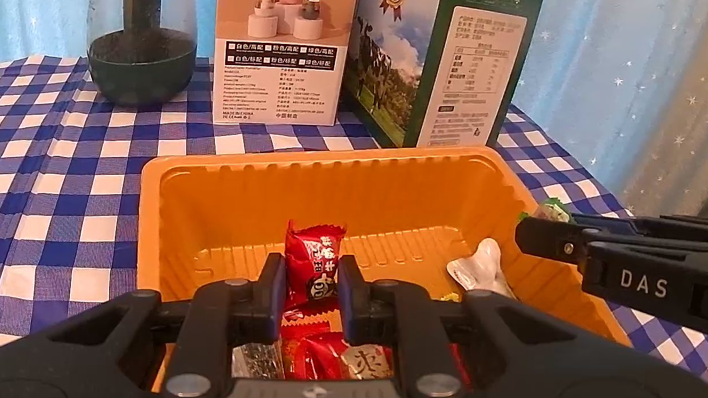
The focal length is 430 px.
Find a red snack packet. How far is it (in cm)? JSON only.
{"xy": [311, 250], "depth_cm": 15.3}
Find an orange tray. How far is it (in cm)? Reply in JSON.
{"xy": [415, 209], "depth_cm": 33.3}
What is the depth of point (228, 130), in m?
0.432
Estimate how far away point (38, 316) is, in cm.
22.3
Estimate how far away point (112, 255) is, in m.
0.277
